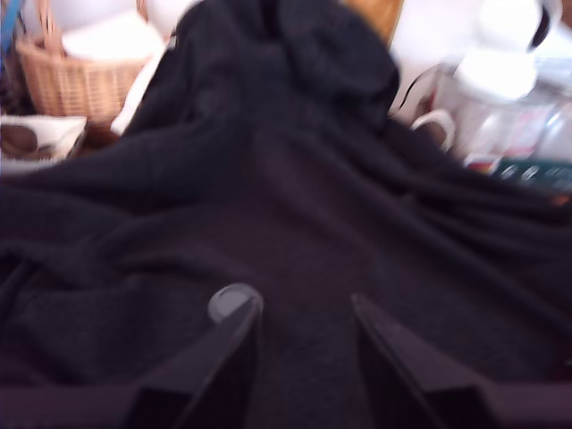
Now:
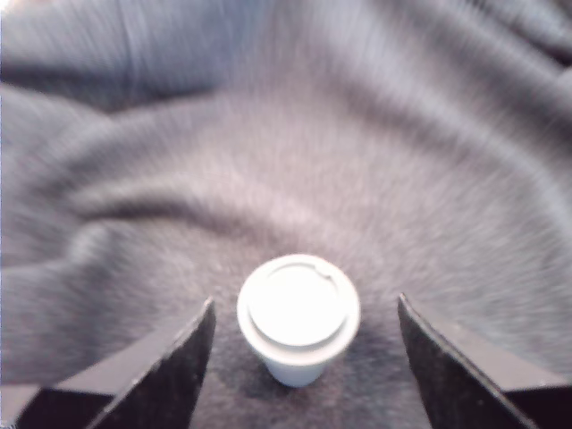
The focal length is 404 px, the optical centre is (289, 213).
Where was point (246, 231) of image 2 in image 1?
[213, 278]
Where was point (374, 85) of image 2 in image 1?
[292, 201]
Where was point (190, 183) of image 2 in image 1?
[184, 253]
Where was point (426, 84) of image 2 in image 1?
[321, 201]
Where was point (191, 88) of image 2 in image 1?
[184, 199]
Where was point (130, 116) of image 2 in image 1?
[149, 215]
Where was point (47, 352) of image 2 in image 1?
[117, 329]
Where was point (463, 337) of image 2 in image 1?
on the gripper
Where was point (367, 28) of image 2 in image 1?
[289, 168]
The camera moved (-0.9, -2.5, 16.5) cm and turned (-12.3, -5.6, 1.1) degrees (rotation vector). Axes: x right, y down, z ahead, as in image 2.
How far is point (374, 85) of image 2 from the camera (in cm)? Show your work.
Same point in image 1: (292, 201)
Lens distortion: small
Without the rotation = (292, 201) rotated by (12.3, 5.6, -1.1) degrees = (331, 111)
Parallax in x = 331 - 374 = -43 px
Pixels from centre = 331 - 289 = 42 px
Depth = (focal length * move right - pixels from centre * move ahead) / parallax = (404 * (-0.9) - 42 * 16.5) / (-43) = (-363.6 - 693) / (-43) = -1056.6 / (-43) = 24.6 cm
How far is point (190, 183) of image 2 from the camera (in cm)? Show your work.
Same point in image 1: (184, 253)
Lens distortion: small
Without the rotation = (184, 253) rotated by (12.3, 5.6, -1.1) degrees = (225, 168)
Parallax in x = 225 - 190 = 35 px
Pixels from centre = 225 - 289 = -64 px
Depth = (focal length * move right - pixels from centre * move ahead) / parallax = (404 * (-0.9) - (-64) * 16.5) / 35 = (-363.6 - (-1056)) / 35 = 692.4 / 35 = 19.8 cm
